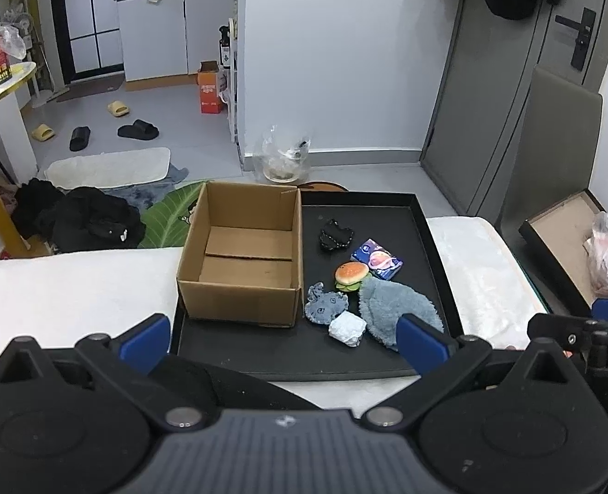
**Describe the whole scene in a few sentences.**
A table with a white cover holds a black tray, with an empty cardboard box on its left and a few small, mostly soft-looking items on its right. Behind the table is a room with a grey floor, scattered slippers, a pile of dark fabric and a grey door. Two dark gripper jaws with blue pads reach in from the bottom.

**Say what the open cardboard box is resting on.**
The open cardboard box is resting on a black tray.

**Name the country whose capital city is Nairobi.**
Kenya

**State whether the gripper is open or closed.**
The gripper is open, with its two jaws spread apart.

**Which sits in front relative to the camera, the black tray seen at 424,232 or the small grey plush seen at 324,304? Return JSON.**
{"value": "small grey plush"}

